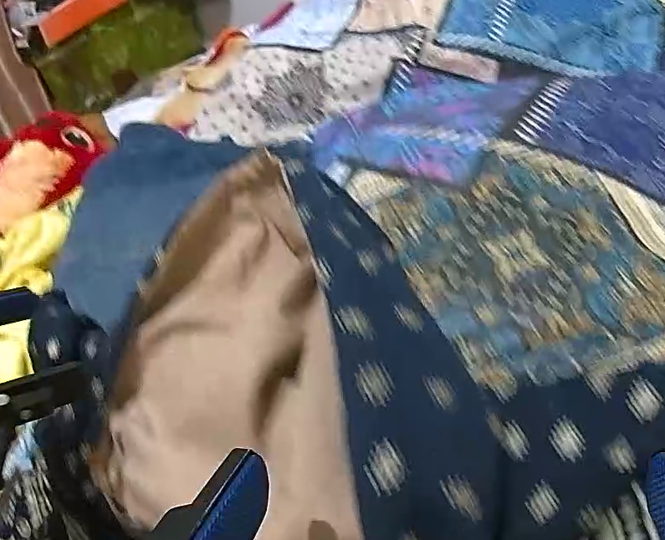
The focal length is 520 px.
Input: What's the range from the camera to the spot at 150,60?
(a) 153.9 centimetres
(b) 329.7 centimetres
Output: a
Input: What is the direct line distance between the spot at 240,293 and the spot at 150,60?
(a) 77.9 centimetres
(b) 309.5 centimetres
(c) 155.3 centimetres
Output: c
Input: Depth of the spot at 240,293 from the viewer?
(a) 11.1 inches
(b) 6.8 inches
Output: a
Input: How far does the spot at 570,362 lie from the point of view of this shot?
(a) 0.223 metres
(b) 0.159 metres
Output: a
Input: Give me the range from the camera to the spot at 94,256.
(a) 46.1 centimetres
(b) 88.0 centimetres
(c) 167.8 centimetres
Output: a
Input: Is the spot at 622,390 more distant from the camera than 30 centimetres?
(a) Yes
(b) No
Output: b
